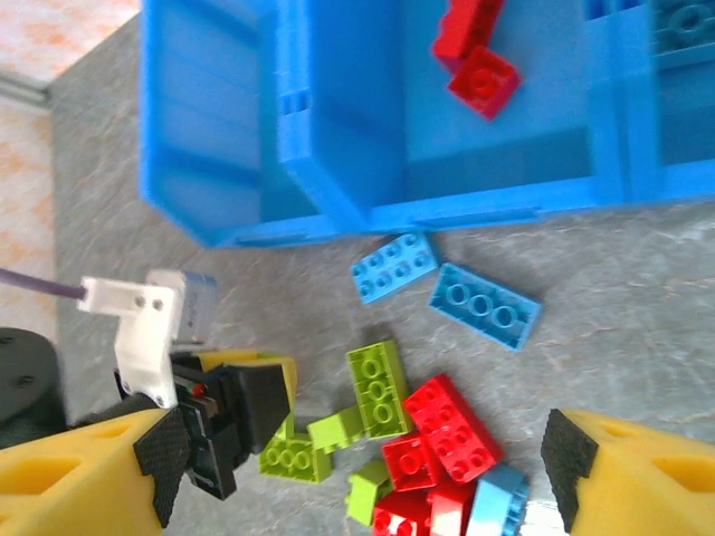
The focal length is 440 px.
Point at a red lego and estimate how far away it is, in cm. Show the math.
Location: (463, 443)
Opposite edges: (430, 445), (474, 413)
Size in the image = √((474 - 430)² + (445 - 413)²) = 54 px
Real size ≈ 3.6 cm
Depth = focal length × real size / size in the image = 440 × 3.6 / 54 = 29.3 cm
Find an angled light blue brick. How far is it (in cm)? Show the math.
Location: (503, 491)
Opposite edges: (475, 497), (524, 508)
Size in the image = √((524 - 475)² + (508 - 497)²) = 50 px
Real size ≈ 2.8 cm
Depth = focal length × real size / size in the image = 440 × 2.8 / 50 = 24.6 cm
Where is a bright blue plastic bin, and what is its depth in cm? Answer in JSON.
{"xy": [383, 147], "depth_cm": 29.4}
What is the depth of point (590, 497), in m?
0.08
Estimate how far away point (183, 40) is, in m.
0.35
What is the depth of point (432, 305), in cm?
28.8
